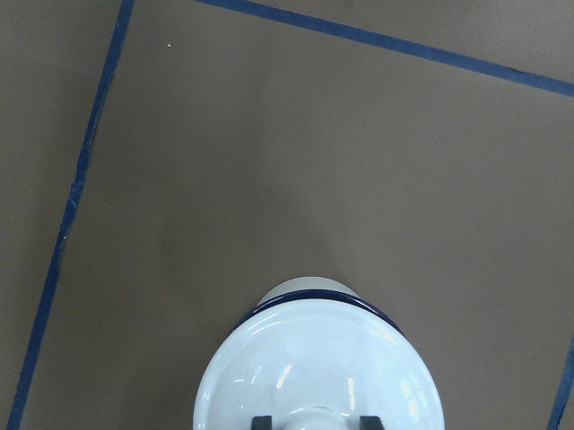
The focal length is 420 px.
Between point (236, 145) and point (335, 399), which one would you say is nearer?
point (335, 399)

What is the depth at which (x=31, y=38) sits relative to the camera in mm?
323

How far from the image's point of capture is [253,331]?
181mm

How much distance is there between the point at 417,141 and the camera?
1.023ft

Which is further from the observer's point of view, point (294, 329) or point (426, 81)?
point (426, 81)

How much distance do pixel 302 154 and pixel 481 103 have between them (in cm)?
13.8

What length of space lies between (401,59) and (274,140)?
0.368 feet

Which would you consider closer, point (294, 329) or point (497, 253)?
point (294, 329)

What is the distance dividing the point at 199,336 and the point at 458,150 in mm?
239

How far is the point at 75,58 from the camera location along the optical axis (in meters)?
0.32

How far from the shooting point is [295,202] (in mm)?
314

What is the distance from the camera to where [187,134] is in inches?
12.46

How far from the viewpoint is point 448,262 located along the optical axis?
12.23 inches

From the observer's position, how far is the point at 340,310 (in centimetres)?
18.1

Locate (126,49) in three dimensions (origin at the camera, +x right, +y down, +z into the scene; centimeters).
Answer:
(-12.3, -12.9, 32.0)

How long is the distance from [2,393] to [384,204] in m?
0.33

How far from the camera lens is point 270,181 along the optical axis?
315 mm

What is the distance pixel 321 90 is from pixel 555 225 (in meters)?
0.20

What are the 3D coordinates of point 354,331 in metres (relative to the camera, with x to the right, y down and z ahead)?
(0.029, 0.049, 0.178)

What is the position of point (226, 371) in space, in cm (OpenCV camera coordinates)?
(-2.6, 6.6, 18.0)

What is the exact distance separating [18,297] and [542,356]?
1.307ft
